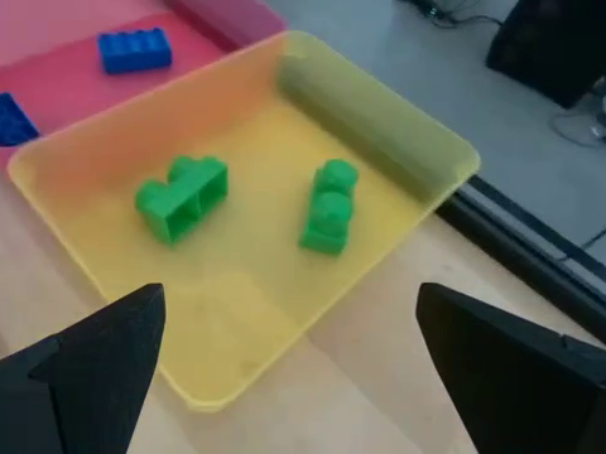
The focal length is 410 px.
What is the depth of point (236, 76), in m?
0.318
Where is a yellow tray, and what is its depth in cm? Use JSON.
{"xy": [279, 109], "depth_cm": 37.3}
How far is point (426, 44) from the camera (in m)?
2.080
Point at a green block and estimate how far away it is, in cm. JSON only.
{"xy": [176, 203], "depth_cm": 26.4}
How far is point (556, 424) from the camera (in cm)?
6.4
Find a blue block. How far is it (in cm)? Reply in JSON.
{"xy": [10, 130], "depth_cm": 29.2}
